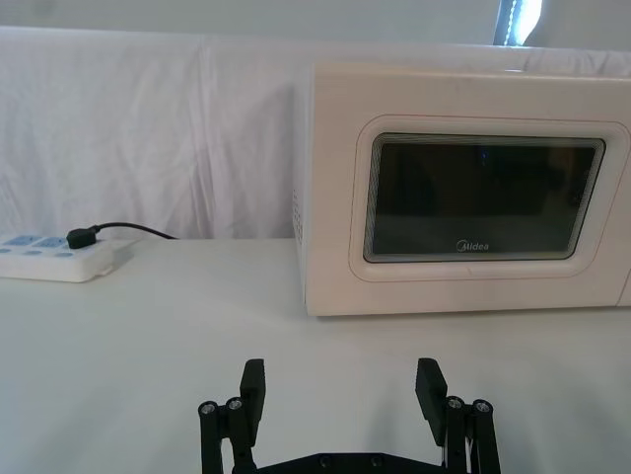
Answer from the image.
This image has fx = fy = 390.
[request] Camera-to-white power strip @ [50, 259] range? No need to be exact.
[reply] About 47cm from the camera.
[request] The spot at [597, 43] is how far from the camera? No need to be exact.
[reply] Roughly 87cm.
[request] Which sits closer to the camera, the spot at [35, 146] or the spot at [53, 259], in this frame?
[reply] I'd say the spot at [53, 259].
[request] Is the spot at [440, 21] or is the spot at [552, 118] the farther one from the camera?
[reply] My answer is the spot at [440, 21].
[request] How far is the white power strip @ [50, 259] located from the spot at [534, 350]? No need to be exact.
[reply] That's roughly 54cm.
